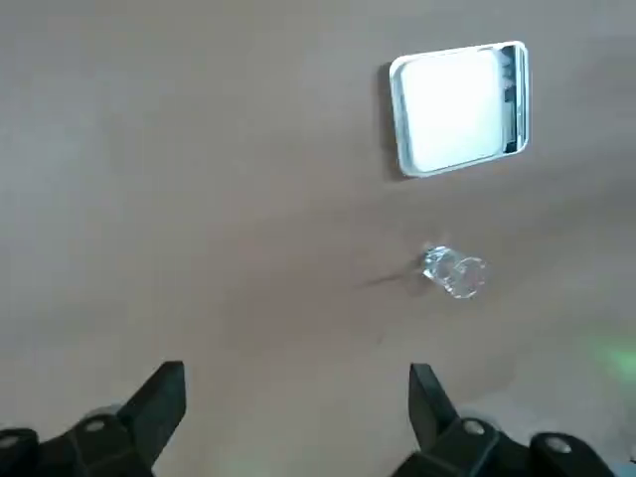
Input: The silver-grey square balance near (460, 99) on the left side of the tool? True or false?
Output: False
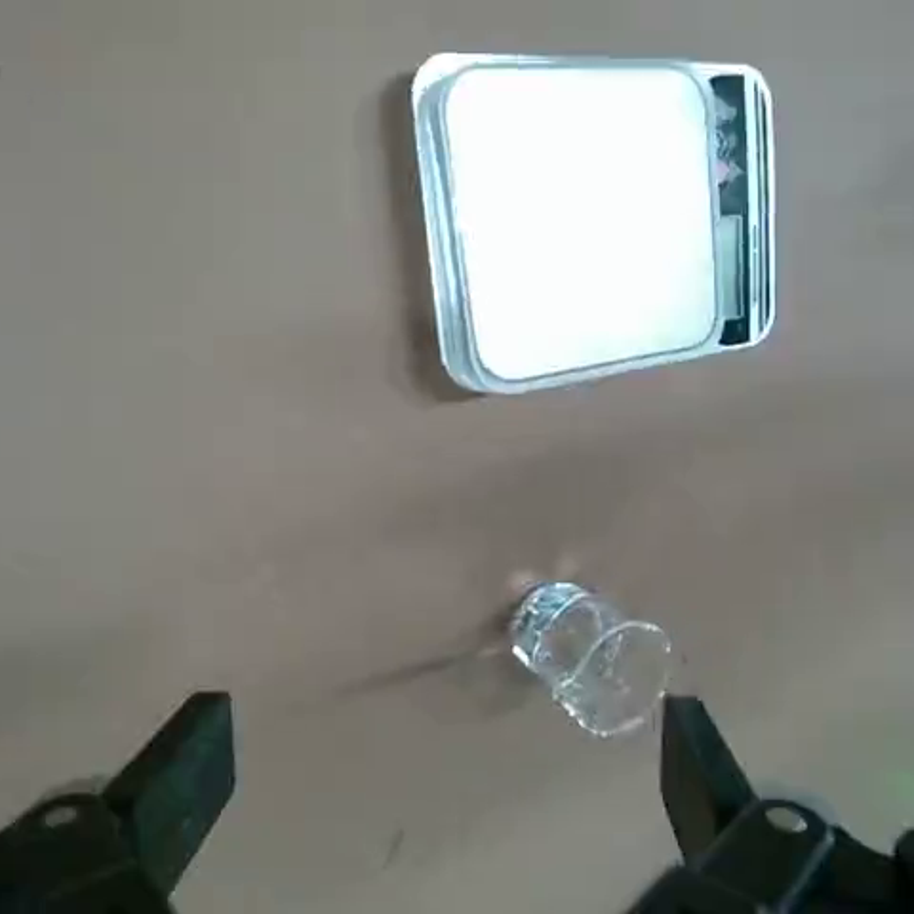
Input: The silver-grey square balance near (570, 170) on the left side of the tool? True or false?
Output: False
